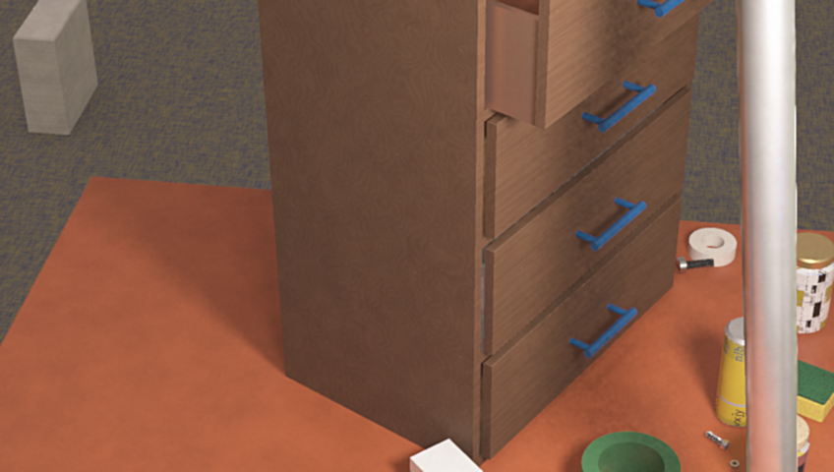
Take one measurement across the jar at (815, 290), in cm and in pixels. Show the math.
Actual size ≈ 12.7 cm
Endpoints: (815, 233), (815, 330)
Size in pixels = 330 - 233 = 97 px
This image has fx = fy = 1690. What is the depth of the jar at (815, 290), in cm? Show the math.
Distance from the camera = focal length * actual size / size in pixels = 1690 * 12.7 / 97 = 221.3 cm
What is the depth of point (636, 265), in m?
2.125
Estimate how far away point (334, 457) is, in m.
2.009
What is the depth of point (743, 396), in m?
2.010
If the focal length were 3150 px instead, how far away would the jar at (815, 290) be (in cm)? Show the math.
Distance from the camera = focal length * actual size / size in pixels = 3150 * 12.7 / 97 = 412.4 cm
